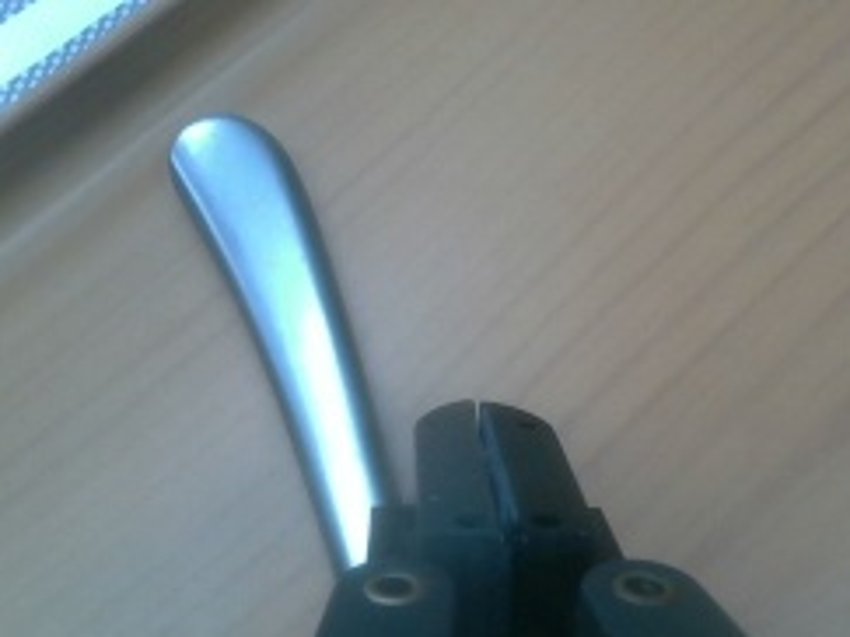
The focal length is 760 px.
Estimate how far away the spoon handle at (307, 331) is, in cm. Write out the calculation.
Actual size ~ 1.4 cm
Edge pixels: (262, 350), (346, 315)
Apparent size = sqrt((346 - 262)**2 + (350 - 315)**2) = 91 px
Distance from the camera = focal length * actual size / apparent size = 760 * 1.4 / 91 = 11.7 cm
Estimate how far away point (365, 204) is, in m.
0.125
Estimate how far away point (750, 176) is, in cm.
13.1
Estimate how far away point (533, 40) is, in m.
0.136
